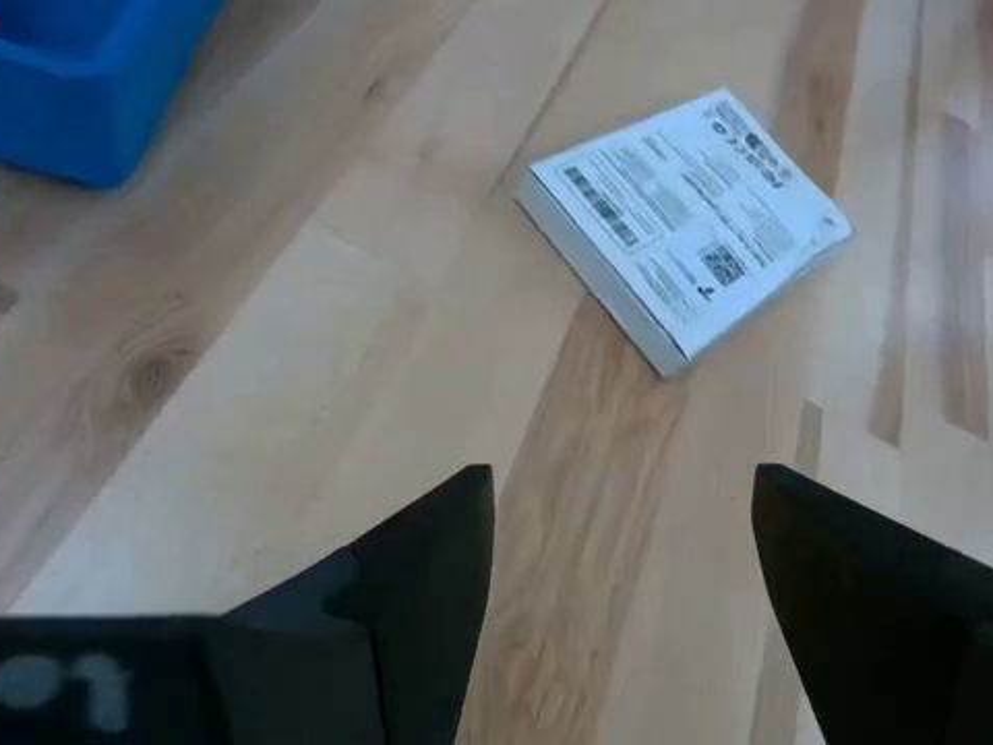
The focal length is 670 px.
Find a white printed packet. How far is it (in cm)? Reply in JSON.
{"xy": [689, 197], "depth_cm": 24.4}
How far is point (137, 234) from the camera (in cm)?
18.3
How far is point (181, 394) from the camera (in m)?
0.169
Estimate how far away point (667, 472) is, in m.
0.210
